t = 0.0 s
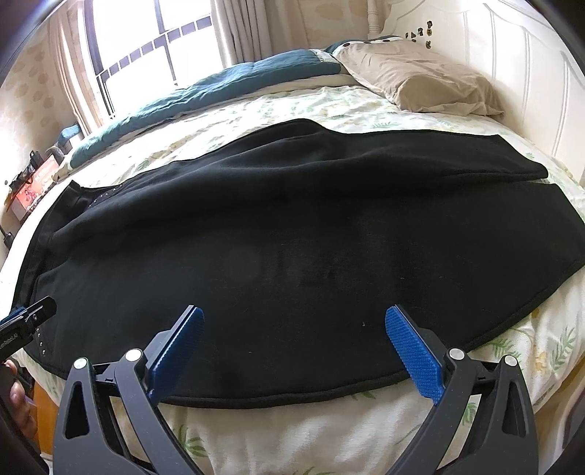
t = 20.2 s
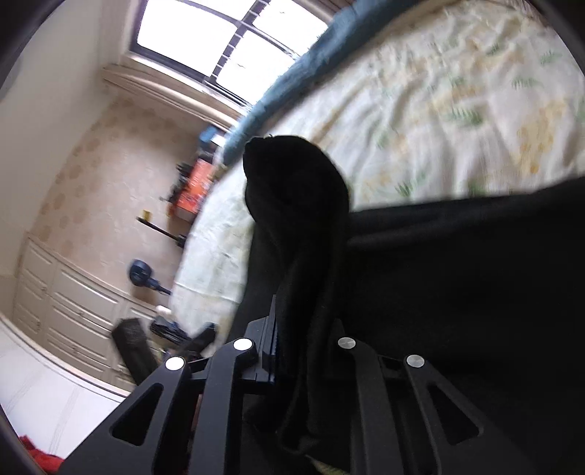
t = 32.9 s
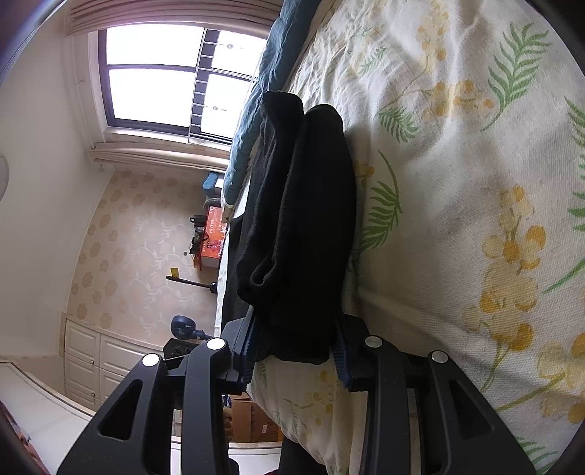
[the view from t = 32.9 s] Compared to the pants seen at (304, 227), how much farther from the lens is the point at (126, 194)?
194.1 centimeters.
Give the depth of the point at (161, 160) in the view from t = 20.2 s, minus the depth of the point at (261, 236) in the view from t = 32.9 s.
181.4 centimeters.
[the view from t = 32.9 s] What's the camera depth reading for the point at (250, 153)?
91.0 centimeters.
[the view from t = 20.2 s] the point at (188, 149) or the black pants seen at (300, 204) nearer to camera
The black pants seen at (300, 204).
